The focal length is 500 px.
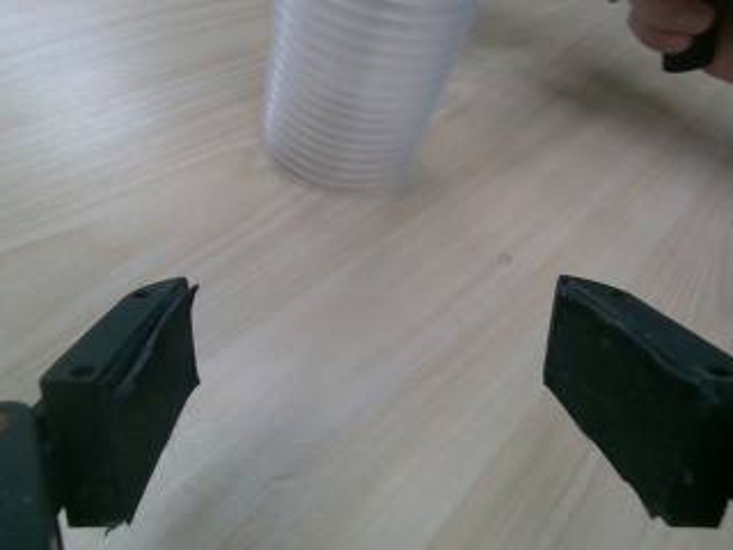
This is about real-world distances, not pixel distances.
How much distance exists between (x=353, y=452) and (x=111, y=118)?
0.558 feet

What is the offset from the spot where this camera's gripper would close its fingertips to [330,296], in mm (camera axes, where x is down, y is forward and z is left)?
(0, 65, 12)

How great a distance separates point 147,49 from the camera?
0.239 metres

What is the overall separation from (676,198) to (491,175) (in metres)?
0.105

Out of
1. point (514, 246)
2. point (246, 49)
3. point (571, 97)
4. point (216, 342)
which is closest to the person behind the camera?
point (216, 342)

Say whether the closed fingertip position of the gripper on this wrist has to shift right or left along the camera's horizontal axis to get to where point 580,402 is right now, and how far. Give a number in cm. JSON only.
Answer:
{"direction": "right", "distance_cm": 3.9}

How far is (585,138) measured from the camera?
28.6cm

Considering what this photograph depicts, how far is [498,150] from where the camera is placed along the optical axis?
26.0 centimetres

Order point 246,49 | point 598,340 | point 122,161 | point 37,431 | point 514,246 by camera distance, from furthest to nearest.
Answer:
point 246,49 > point 514,246 > point 122,161 > point 598,340 > point 37,431

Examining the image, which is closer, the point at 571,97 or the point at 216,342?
the point at 216,342

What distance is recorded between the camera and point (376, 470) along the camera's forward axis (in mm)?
147

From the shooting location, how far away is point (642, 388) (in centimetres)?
7.8

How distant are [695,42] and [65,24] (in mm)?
327

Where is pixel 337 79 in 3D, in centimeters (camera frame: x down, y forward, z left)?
(-6.8, 17.2, 1.0)

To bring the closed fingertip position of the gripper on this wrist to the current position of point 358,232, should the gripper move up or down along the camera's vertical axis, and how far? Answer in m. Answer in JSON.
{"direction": "up", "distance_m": 0.025}

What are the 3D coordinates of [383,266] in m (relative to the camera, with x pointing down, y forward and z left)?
(-0.003, 0.194, -0.006)

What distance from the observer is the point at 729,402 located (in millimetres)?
67

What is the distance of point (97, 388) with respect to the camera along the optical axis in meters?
0.061

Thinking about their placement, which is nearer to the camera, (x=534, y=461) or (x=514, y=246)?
(x=534, y=461)

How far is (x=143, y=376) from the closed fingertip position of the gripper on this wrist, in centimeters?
5.4

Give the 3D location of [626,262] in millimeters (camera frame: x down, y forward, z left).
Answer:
(-6, 232, -115)

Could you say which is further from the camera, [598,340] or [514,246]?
[514,246]

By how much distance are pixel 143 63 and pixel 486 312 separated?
197mm

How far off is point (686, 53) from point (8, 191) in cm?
33.4

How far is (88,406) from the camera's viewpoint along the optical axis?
6.1cm

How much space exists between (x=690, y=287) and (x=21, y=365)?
0.262m

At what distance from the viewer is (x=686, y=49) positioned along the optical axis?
281mm
